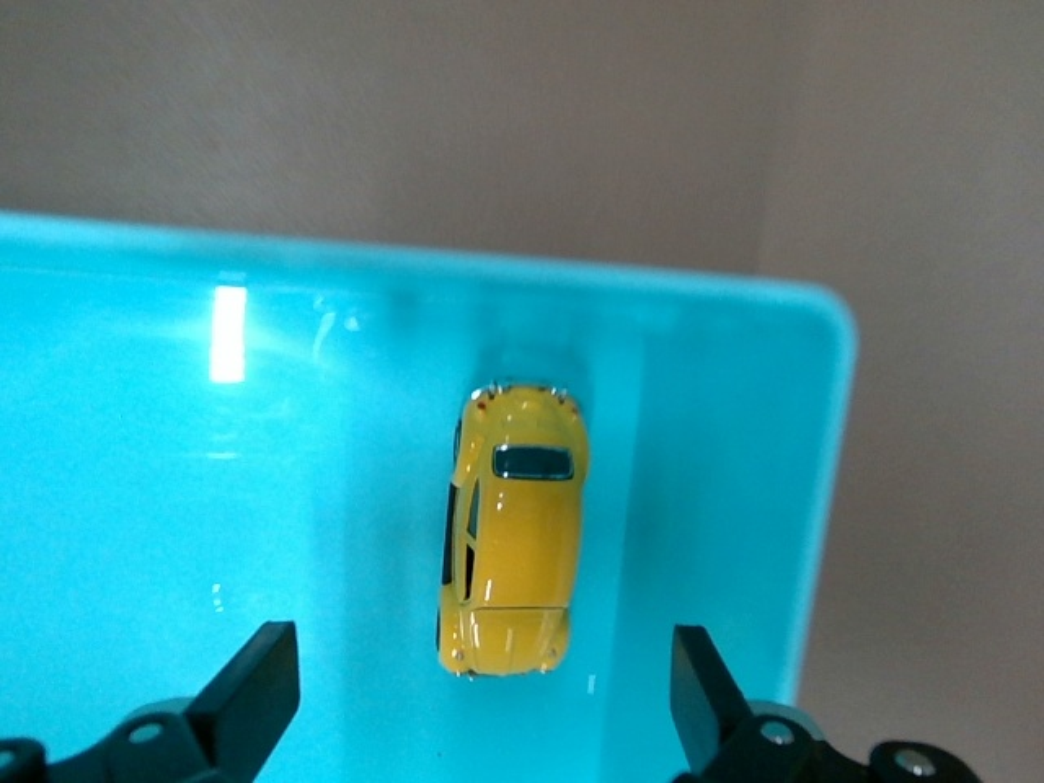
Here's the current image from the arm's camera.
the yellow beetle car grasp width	0.040 m.
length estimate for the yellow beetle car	0.088 m.
